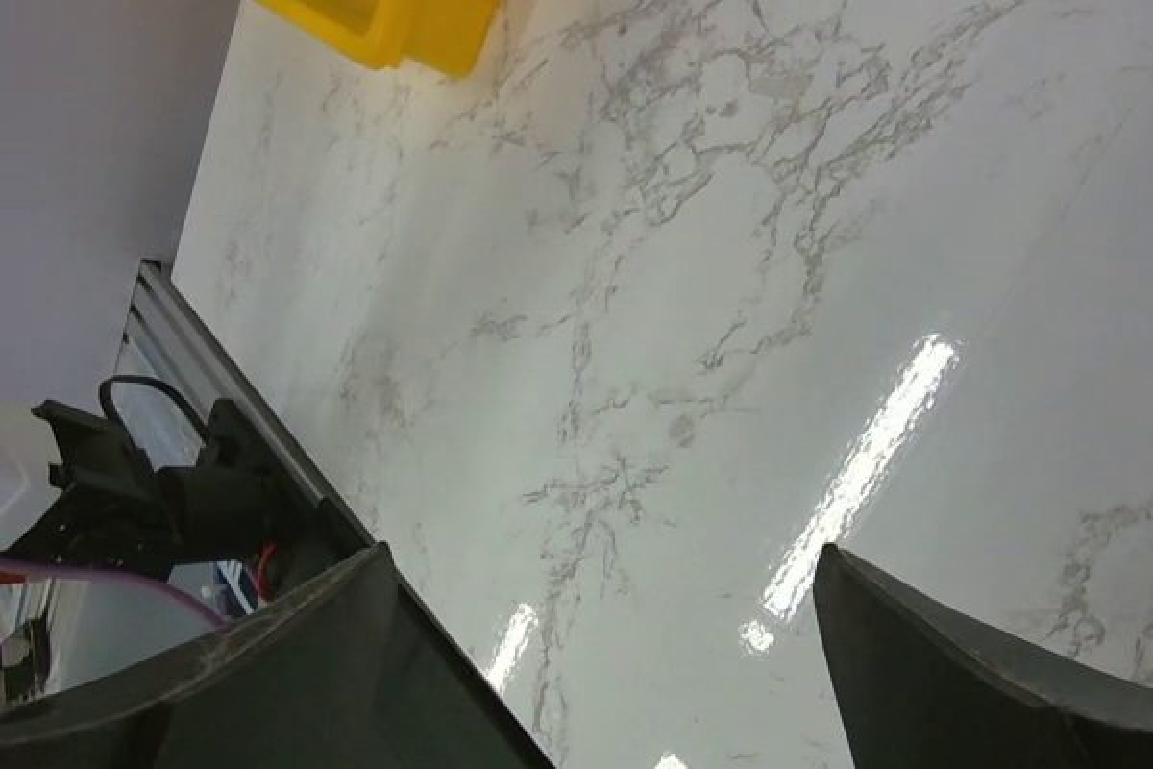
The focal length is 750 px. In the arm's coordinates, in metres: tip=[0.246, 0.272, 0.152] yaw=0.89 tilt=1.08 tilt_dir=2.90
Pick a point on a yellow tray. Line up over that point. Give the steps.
Yellow tray: at (442, 33)
Spot straight below the gripper: (858, 538)
Offset right in the image ≈ -0.186 m
Offset up in the image ≈ 0.242 m
Image right, in the arm's axes = (cos(yaw), sin(yaw)) = (cos(0.89), sin(0.89)) = (0.629, 0.777)
Image up, in the arm's axes = (-sin(yaw), cos(yaw)) = (-0.777, 0.629)
Move = offset right × image right + offset up × image up = -0.186 × (0.629, 0.777) + 0.242 × (-0.777, 0.629) = (-0.305, 0.008) m
New position = tip + move = (0.246, 0.272) + (-0.305, 0.008) = (-0.059, 0.280) m
Length of the move = √((-0.305)² + 0.008²) = 0.305 m
Lined up already (within 0.02 m)? 0.305 ≥ 0.02, so no
